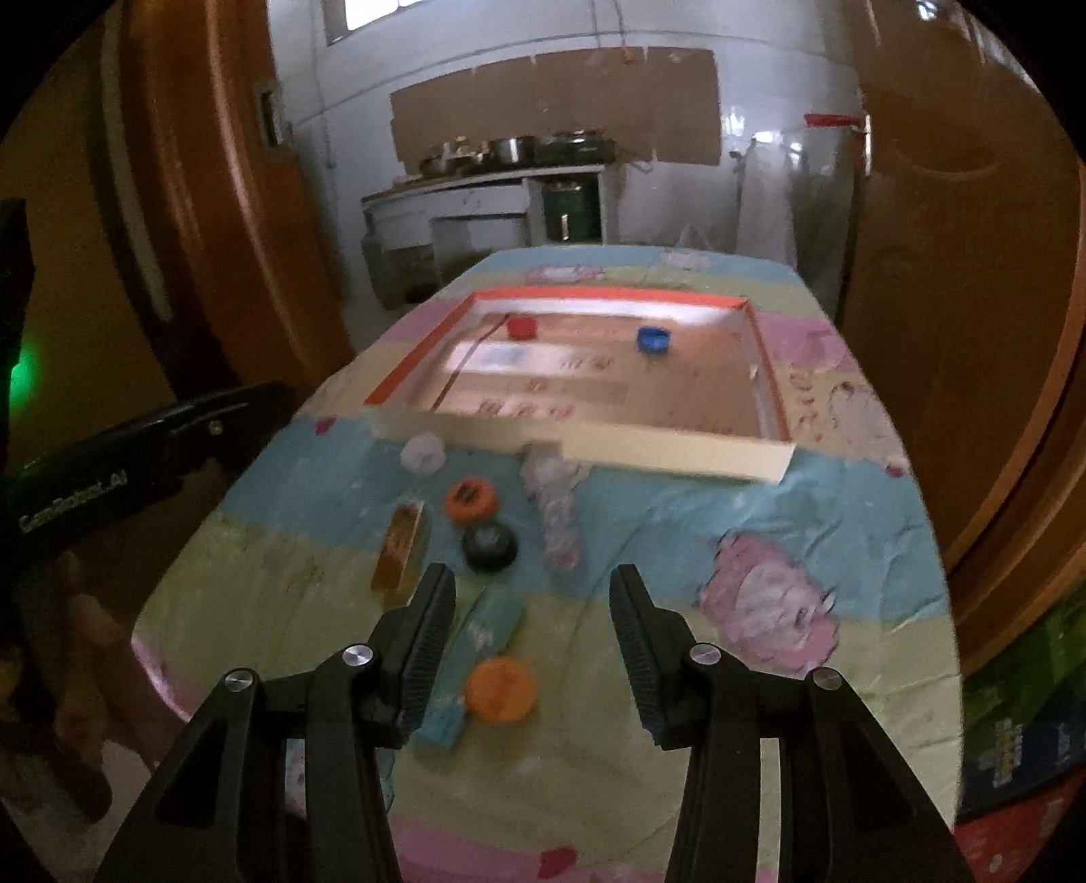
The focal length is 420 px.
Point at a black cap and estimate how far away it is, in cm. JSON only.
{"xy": [489, 545], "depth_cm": 21.6}
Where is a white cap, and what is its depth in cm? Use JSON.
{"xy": [423, 452], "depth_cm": 28.0}
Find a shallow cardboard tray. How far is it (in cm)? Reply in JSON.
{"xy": [666, 457], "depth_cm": 24.2}
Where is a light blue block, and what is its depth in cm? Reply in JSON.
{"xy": [476, 653], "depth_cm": 17.3}
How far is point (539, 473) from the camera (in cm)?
24.2
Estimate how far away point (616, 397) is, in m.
0.309
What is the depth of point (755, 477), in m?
0.231
